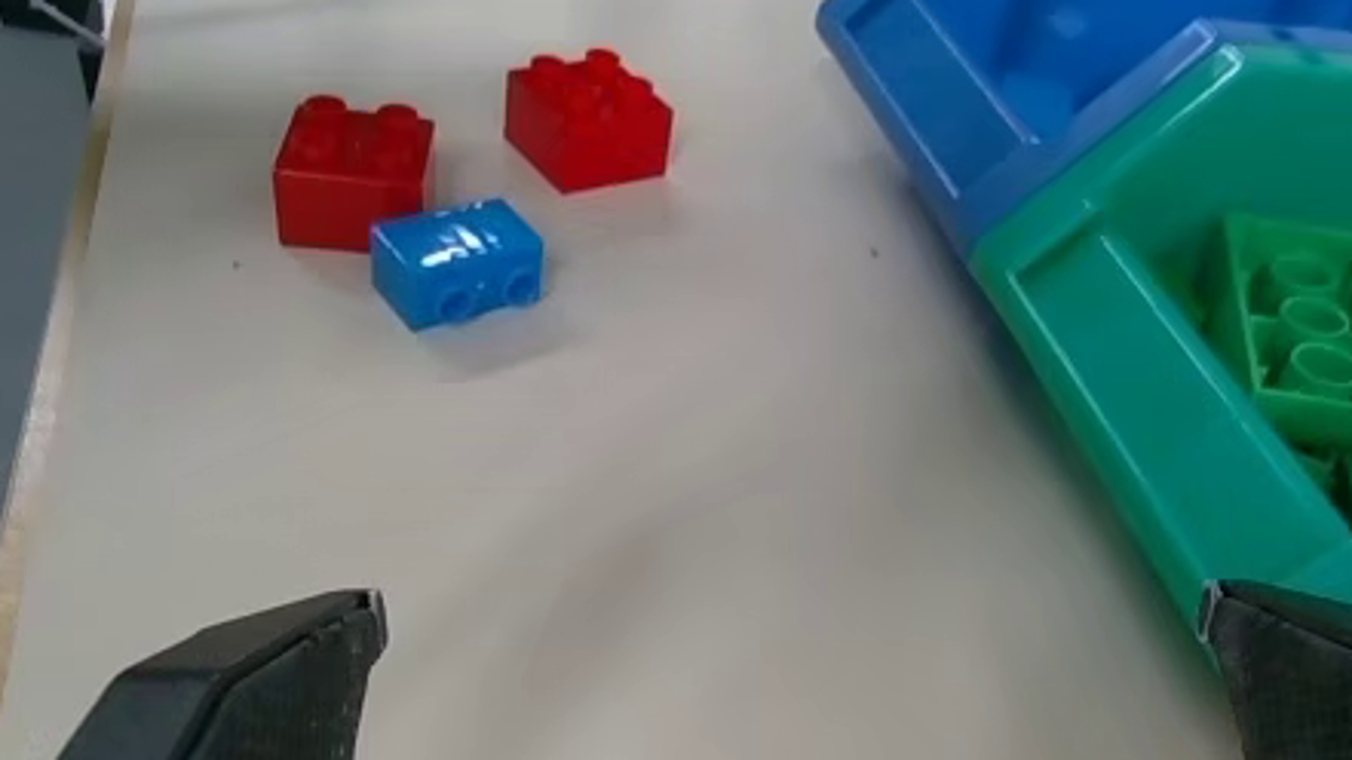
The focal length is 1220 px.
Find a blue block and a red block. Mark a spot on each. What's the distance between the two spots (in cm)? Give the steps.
Blue block: at (449, 268), depth ≈ 25.7 cm
Red block: at (347, 163), depth ≈ 26.7 cm
Offset across the image ≈ 3.5 cm
Depth offset = 26.7 - 25.7 = 1.0 cm
Distance = sqrt(offset across the image^2 + depth offset^2) = sqrt(3.5^2 + 1.0^2) = 3.6 cm
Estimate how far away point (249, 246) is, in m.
0.275
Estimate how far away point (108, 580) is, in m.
0.203
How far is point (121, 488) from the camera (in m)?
0.217
